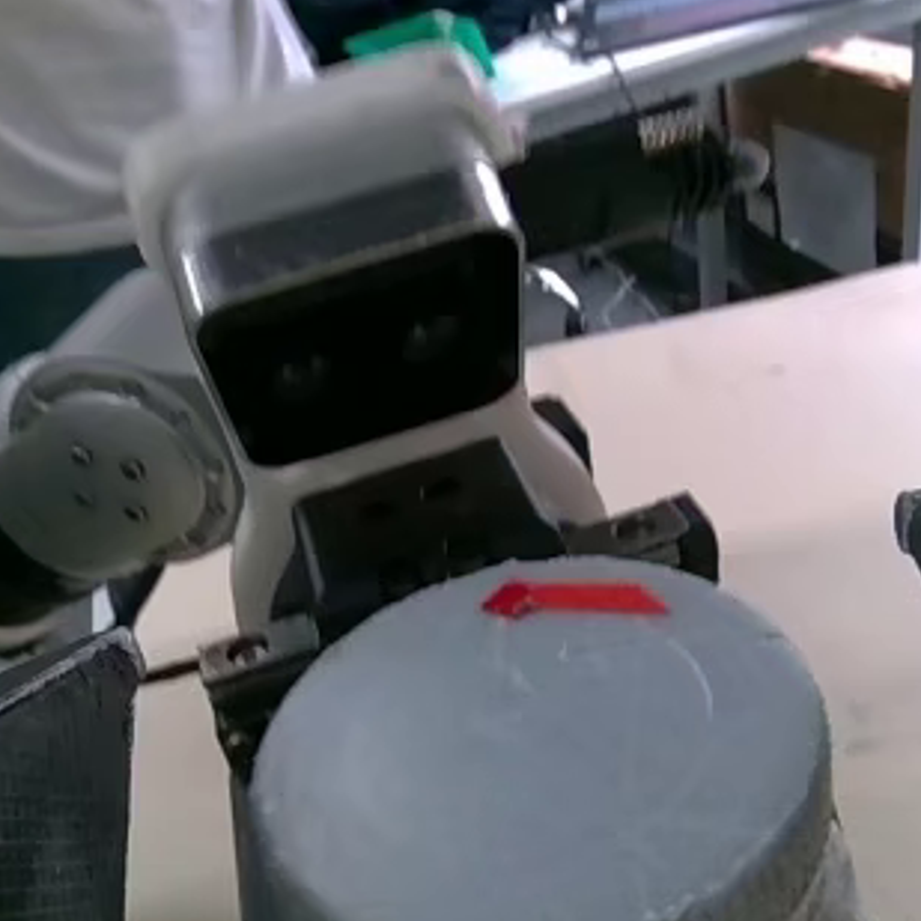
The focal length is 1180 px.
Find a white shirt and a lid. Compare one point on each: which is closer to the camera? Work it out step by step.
White shirt: at (90, 1), depth ≈ 96.1 cm
Lid: at (535, 824), depth ≈ 8.1 cm
Compare the depths: 8.1 < 96.1
Closer: lid
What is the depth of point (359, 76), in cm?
15.0
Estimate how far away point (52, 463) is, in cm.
27.2
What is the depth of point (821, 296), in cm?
64.7
